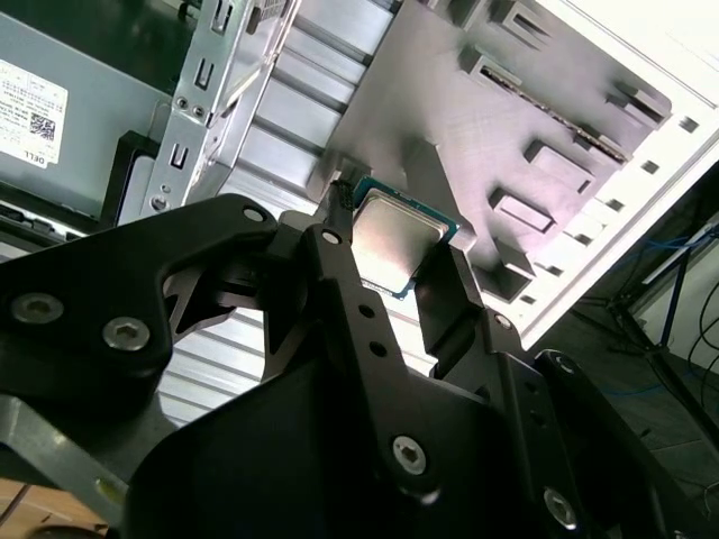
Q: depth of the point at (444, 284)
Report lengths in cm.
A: 14.4
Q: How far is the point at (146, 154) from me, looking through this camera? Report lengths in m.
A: 0.194
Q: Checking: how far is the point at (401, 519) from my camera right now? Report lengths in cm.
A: 6.1
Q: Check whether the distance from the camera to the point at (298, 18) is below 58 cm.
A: Yes
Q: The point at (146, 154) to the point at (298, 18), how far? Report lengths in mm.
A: 180
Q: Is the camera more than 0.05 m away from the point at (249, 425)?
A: Yes
